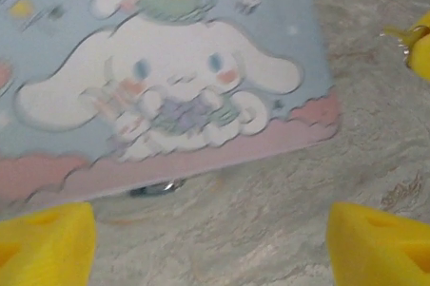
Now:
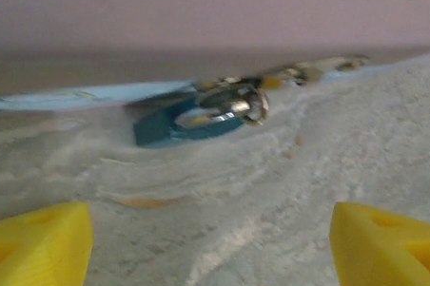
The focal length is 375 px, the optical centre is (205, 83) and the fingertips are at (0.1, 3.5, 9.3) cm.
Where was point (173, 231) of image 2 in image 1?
[139, 236]
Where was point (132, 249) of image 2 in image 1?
[116, 246]
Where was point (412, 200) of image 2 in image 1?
[310, 213]
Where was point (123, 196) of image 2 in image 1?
[109, 218]
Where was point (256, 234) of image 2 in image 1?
[190, 237]
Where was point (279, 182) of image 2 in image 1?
[205, 207]
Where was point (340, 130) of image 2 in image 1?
[251, 171]
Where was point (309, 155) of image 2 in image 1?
[227, 189]
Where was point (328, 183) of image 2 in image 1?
[241, 206]
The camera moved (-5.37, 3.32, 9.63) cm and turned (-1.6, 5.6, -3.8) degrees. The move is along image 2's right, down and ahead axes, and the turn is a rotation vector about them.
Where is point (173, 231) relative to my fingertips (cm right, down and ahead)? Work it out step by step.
Match in image 1: (139, 236)
Lens distortion: small
With the camera's turn undone = (139, 236) rotated by (1.6, -5.6, 3.8) degrees = (92, 221)
Disparity in x = 92 − 173 = -81 px
Pixels from centre = 92 − 205 = -113 px
Depth = (focal length × move right − pixels from centre × move ahead) ÷ disparity = (375 × (-5.37) − (-113) × 9.63) ÷ (-81) = (-2013.75 − (-1088.19)) ÷ (-81) = -925.56 ÷ (-81) = 11.4 cm
Right of the camera = (x − centre x) × depth ÷ focal length = (173 − 205) × 11.4 ÷ 375 = -1.0 cm
Down from the camera = (y − centre y) × depth ÷ focal length = (231 − 83) × 11.4 ÷ 375 = 4.5 cm
Offset = (right, down, depth) − fingertips = (-1.0, 4.5, 11.4) − (0.1, 3.5, 9.3) = (-1.1, 1.0, 2.1) cm
Between the fingers? no
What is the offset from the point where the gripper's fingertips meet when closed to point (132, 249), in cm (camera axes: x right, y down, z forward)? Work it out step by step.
Match in image 1: (116, 246)
Lens distortion: small
With the camera's turn undone = (116, 246) rotated by (1.6, -5.6, 3.8) degrees = (67, 231)
Disparity in x = 67 − 132 = -65 px
Pixels from centre = 67 − 205 = -138 px
Depth = (focal length × move right − pixels from centre × move ahead) ÷ disparity = (375 × (-5.37) − (-138) × 9.63) ÷ (-65) = (-2013.75 − (-1328.94)) ÷ (-65) = -684.81 ÷ (-65) = 10.5 cm
Right of the camera = (x − centre x) × depth ÷ focal length = (132 − 205) × 10.5 ÷ 375 = -2.0 cm
Down from the camera = (y − centre y) × depth ÷ focal length = (249 − 83) × 10.5 ÷ 375 = 4.6 cm
Offset = (right, down, depth) − fingertips = (-2.0, 4.6, 10.5) − (0.1, 3.5, 9.3) = (-2.1, 1.1, 1.2) cm
Between the fingers? maybe
